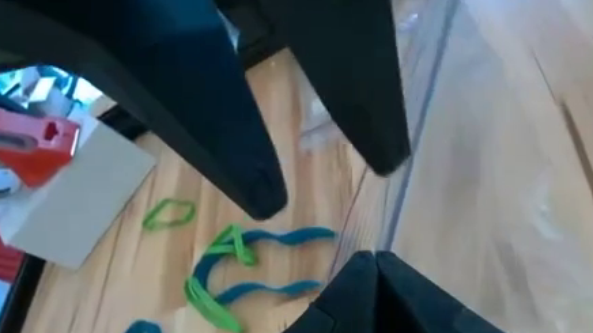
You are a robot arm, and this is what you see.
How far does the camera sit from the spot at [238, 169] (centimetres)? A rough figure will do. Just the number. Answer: 11
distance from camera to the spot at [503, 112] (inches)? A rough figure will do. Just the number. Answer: 11
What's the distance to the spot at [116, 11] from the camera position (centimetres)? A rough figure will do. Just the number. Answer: 11
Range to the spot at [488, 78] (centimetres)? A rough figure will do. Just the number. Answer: 31
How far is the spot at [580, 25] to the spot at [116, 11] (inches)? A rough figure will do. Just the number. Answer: 12
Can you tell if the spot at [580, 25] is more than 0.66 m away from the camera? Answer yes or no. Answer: No.
